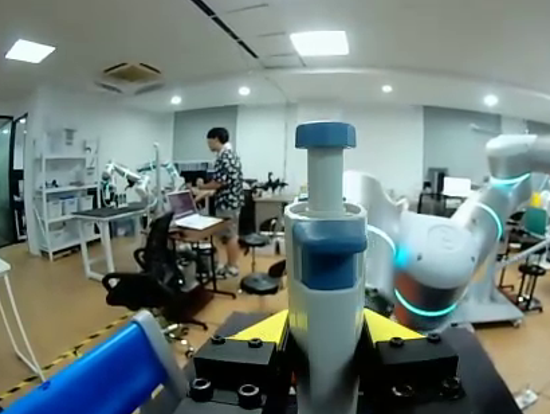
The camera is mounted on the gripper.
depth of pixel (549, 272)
Its depth is about 241.3 centimetres.
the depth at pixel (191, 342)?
About 178.8 centimetres from the camera.
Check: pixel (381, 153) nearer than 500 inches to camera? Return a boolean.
true
